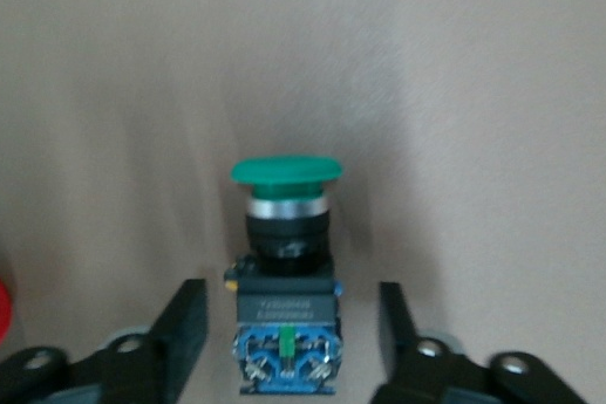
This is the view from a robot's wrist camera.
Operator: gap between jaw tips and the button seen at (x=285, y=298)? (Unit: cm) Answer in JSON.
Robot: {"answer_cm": 1.6}
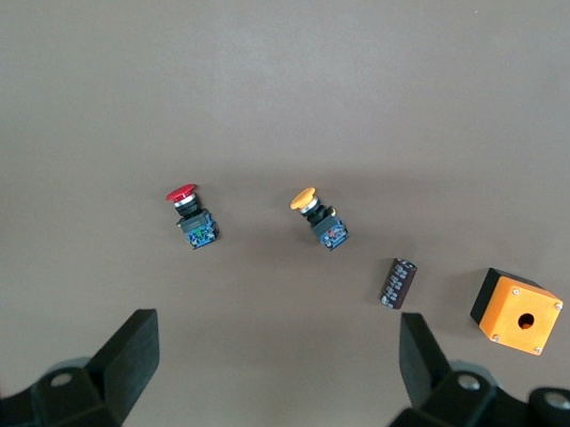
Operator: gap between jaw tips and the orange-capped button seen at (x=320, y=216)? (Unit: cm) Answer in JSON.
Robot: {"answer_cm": 36.4}
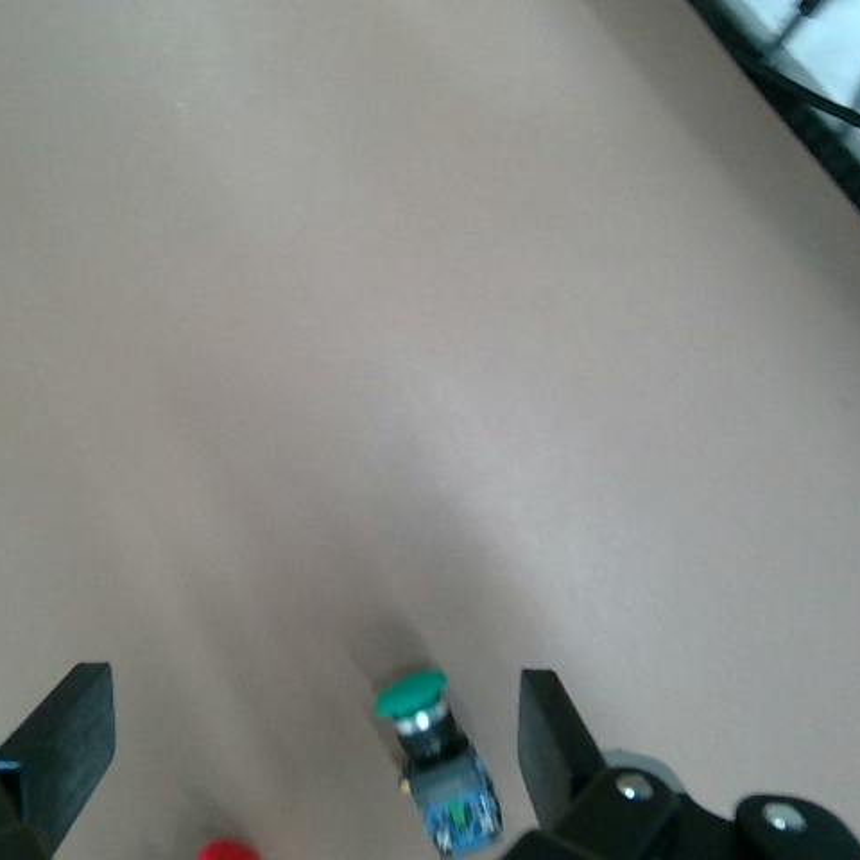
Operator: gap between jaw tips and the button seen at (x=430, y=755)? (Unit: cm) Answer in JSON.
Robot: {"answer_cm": 19.4}
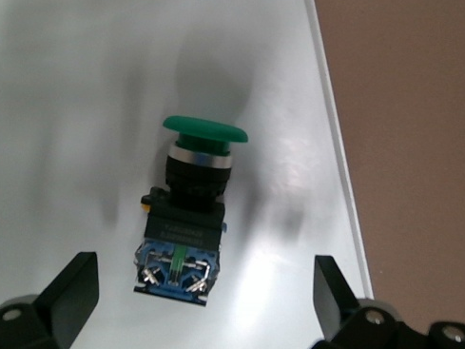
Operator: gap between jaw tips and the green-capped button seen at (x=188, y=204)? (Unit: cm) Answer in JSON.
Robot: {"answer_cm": 2.8}
